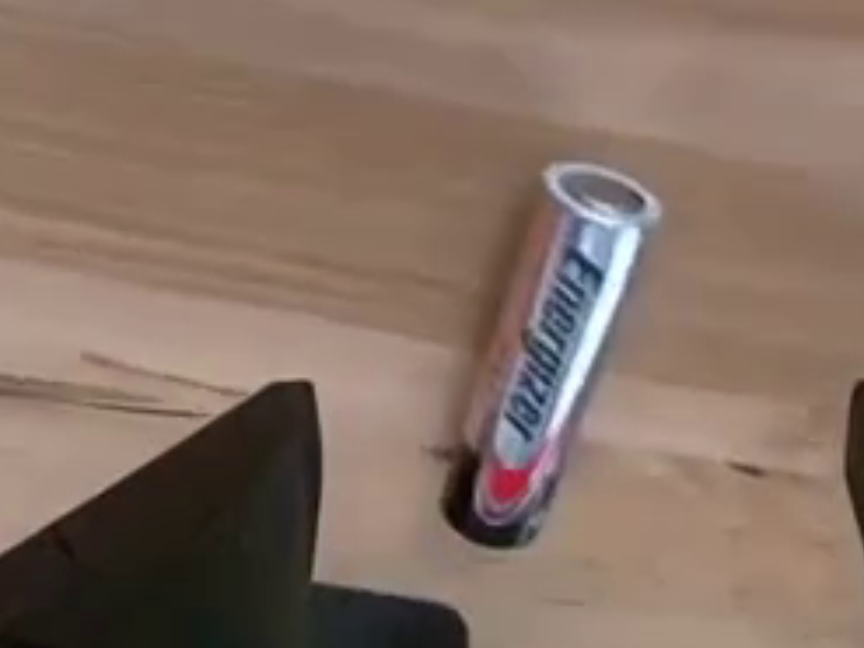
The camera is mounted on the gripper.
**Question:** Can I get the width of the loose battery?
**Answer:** Around 0.6 in

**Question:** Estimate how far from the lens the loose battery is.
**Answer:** Around 5.7 in

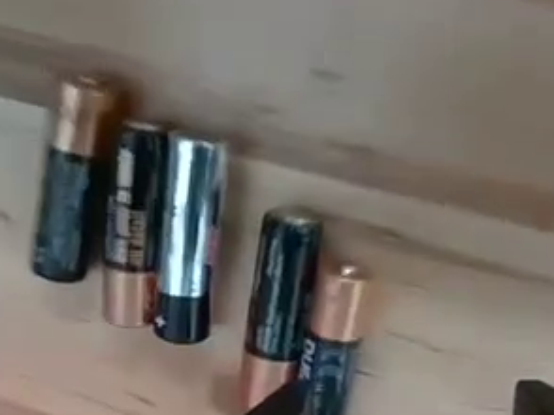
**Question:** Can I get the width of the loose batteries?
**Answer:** Around 0.5 in

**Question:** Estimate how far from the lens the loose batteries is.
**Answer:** Around 5.6 in

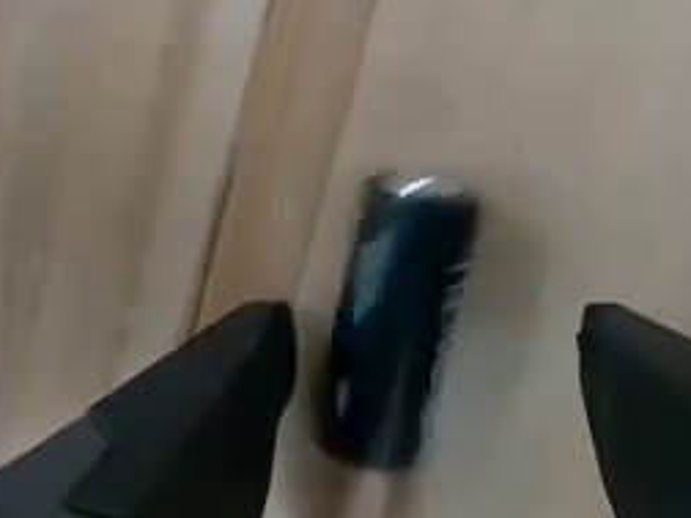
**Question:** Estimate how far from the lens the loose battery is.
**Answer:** Around 4.0 in

